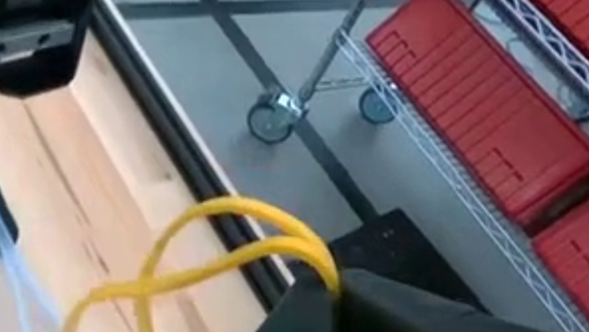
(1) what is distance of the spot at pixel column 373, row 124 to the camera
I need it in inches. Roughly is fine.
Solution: 78
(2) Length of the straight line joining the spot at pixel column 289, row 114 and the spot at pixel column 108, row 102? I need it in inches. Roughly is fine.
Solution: 42
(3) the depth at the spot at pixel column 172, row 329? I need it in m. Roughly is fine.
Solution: 0.46
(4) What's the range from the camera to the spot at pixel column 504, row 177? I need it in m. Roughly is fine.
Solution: 1.29
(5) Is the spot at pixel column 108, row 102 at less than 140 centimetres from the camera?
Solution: yes
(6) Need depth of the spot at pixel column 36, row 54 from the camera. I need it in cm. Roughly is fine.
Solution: 26
